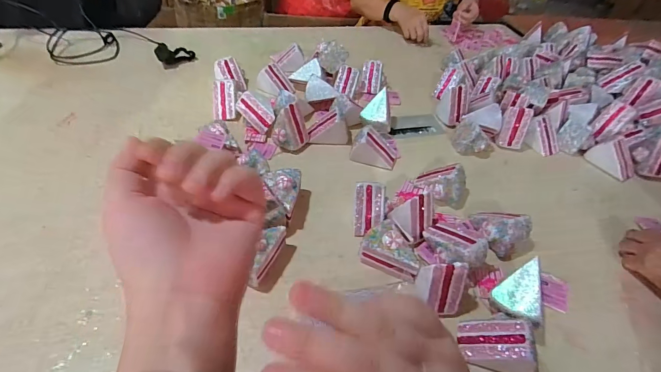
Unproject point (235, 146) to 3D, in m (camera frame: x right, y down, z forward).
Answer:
(-0.181, -0.076, 0.646)

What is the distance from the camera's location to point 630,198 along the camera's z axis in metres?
0.680

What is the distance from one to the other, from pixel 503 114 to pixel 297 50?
1.771 feet

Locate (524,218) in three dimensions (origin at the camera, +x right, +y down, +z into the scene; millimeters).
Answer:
(300, 50, 526)

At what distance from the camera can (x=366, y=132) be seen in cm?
66.0

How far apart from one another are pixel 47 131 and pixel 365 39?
1.042 m

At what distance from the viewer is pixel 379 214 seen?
0.558 meters

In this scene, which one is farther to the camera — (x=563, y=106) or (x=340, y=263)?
(x=563, y=106)

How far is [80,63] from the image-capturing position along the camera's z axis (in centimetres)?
93.2

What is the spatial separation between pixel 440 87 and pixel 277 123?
477mm

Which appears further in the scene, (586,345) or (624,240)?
(624,240)

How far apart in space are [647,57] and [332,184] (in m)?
0.948

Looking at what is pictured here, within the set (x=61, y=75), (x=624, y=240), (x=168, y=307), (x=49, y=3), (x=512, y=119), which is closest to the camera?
(x=168, y=307)

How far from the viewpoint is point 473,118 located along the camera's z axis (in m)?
0.744

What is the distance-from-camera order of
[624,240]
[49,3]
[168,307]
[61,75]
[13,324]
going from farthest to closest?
1. [49,3]
2. [61,75]
3. [624,240]
4. [13,324]
5. [168,307]

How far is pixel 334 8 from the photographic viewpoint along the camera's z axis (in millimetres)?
1838

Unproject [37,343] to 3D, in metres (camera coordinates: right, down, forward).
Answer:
(-0.365, 0.197, 0.425)

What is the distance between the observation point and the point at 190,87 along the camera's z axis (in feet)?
2.829

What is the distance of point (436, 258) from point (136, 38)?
1.057m

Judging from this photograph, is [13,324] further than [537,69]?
No

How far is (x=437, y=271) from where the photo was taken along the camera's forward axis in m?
0.434

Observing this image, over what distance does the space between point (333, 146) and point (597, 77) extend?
2.461 feet

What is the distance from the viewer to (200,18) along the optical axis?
188.5 centimetres
